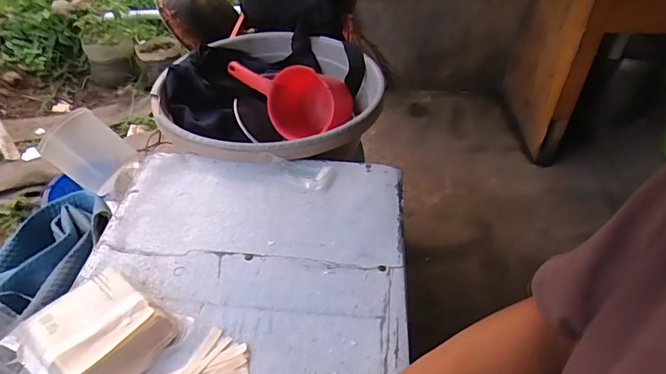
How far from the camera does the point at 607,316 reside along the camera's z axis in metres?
0.32

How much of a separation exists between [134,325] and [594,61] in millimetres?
2564

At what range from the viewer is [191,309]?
0.53m

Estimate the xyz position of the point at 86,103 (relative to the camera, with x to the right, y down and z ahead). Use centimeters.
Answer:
(-121.8, -41.2, 226.0)

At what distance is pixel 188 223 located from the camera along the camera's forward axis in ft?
2.05

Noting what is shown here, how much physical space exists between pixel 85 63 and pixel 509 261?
83.27 inches

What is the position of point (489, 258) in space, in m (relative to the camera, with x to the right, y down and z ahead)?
(0.560, 0.255, 1.632)

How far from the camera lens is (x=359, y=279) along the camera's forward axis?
0.57 metres

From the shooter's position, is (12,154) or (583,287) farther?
(12,154)

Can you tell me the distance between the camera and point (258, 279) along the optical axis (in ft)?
1.85

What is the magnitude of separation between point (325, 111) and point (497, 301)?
964 mm

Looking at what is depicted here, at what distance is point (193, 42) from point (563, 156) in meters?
2.27

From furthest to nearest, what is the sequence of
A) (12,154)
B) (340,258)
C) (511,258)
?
(12,154)
(511,258)
(340,258)

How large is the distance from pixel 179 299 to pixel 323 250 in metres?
0.19

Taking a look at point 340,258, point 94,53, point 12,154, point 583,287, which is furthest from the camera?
point 94,53

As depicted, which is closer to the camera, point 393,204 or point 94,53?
point 393,204

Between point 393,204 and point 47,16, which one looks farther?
point 47,16

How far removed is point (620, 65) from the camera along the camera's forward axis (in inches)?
97.28

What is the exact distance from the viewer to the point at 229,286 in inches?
21.83

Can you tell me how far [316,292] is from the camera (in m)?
0.56

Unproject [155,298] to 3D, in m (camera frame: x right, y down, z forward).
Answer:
(-0.205, 0.129, 0.527)

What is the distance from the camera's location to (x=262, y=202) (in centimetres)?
65.9

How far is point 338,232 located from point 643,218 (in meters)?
0.38
